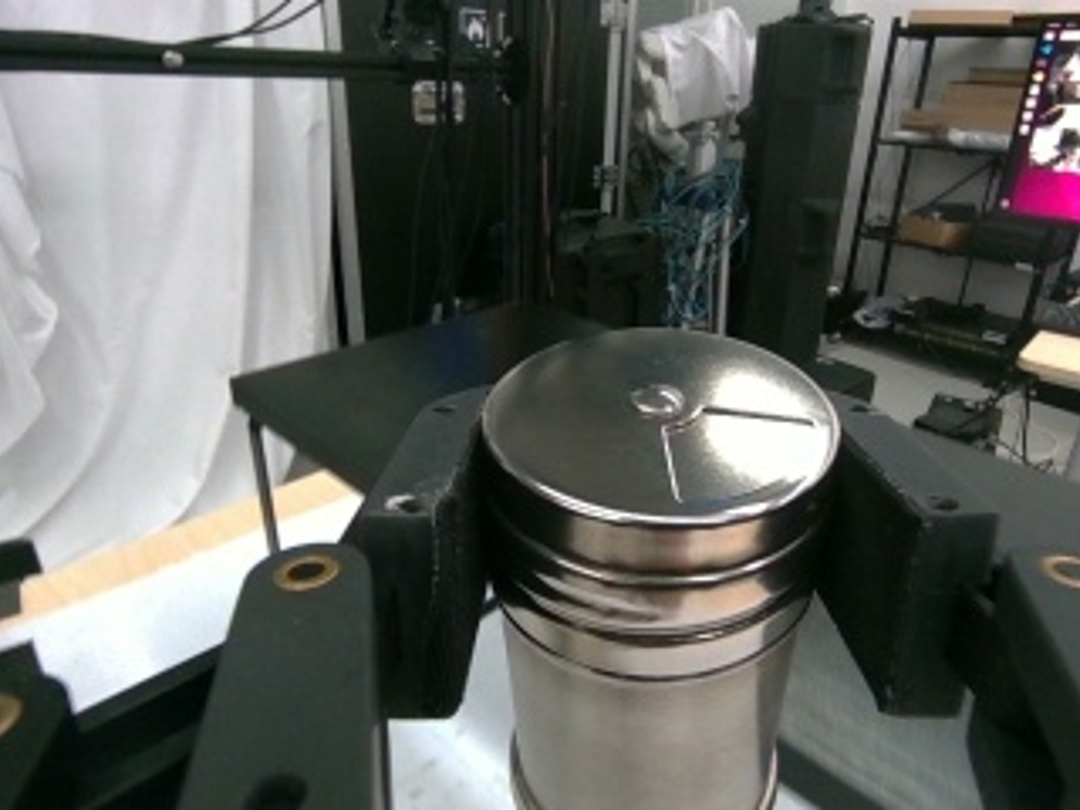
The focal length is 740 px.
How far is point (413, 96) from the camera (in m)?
1.929
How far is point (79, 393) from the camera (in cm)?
160.4
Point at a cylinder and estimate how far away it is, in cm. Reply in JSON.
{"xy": [663, 433], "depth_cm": 8.2}
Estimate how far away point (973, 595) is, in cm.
7.0
